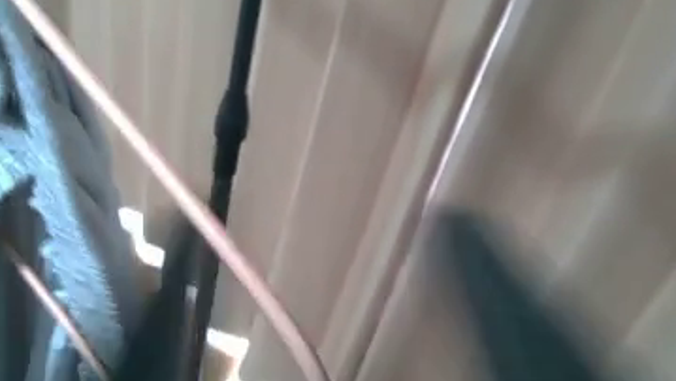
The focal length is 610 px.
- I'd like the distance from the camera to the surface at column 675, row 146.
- 530 mm.
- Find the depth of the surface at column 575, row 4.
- 535 mm.
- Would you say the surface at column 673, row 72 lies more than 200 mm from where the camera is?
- Yep.
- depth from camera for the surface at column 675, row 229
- 554 mm.
